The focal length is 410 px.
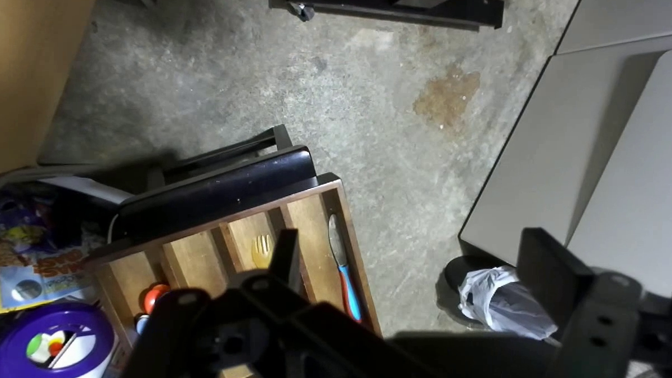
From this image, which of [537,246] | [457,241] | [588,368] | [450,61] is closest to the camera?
[588,368]

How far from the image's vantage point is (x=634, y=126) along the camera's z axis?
1015 mm

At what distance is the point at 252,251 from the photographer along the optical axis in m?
0.502

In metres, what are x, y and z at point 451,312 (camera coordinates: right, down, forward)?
(0.413, 0.442, 1.465)

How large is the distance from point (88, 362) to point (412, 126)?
105.6 centimetres

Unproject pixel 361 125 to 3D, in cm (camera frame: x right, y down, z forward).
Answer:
(7.7, -19.4, 125.4)

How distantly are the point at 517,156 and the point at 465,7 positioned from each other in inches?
19.76

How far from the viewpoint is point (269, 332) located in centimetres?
10.6

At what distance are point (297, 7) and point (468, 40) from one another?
0.571 meters

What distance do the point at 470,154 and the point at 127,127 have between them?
105.4 centimetres

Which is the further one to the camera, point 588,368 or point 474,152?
point 474,152

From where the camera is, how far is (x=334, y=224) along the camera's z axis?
0.522m

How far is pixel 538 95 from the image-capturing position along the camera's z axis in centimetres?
140.3

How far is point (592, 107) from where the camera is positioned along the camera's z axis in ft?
3.828

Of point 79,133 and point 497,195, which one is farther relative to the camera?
point 497,195

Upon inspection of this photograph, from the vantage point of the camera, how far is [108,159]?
1080 mm

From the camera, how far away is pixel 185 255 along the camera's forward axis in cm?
48.8

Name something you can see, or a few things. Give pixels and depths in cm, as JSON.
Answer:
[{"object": "lined bin", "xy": [498, 301], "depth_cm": 125.4}, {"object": "brown divided tray", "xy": [355, 243], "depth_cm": 50.4}, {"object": "yellowish fork", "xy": [262, 250], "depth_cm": 50.4}]
